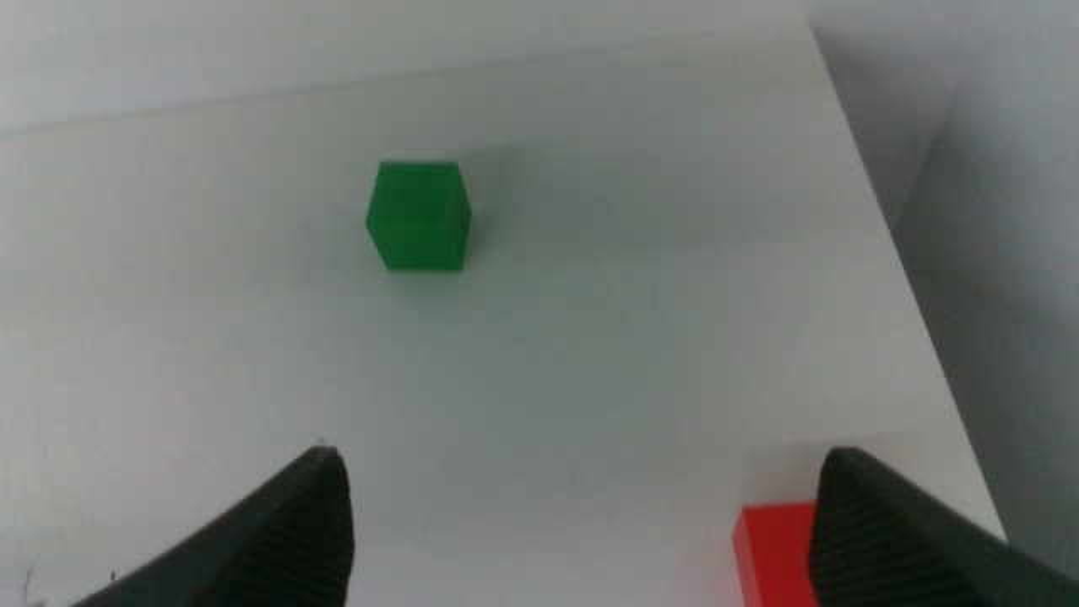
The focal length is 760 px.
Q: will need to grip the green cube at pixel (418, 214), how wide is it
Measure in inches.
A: 2.8 inches
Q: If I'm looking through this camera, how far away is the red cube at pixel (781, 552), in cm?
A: 33.4 centimetres
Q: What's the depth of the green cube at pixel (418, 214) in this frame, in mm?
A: 465 millimetres
